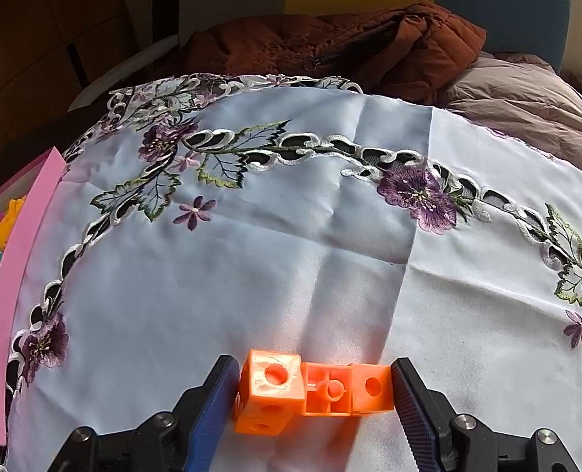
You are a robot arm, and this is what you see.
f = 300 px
Guess how far the white flowered cloth at (x=316, y=246) is from the lens.
=> 167 mm
how much farther is the brown jacket at (x=340, y=48) compared to the surface at (x=482, y=306)
=> 312 mm
In this picture, how far from the camera is the beige quilt at (x=533, y=106)?
=> 303 mm
How far off is the surface at (x=300, y=242) from whoever took this picture?
=> 169 mm
